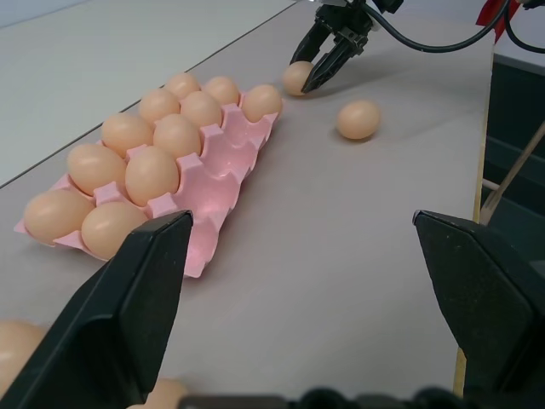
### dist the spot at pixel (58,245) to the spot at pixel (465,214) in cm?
approx. 29.9 cm

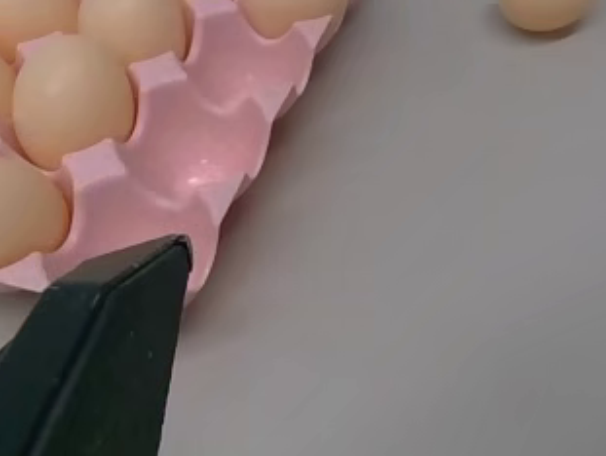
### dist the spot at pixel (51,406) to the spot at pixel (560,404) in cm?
approx. 17.7 cm

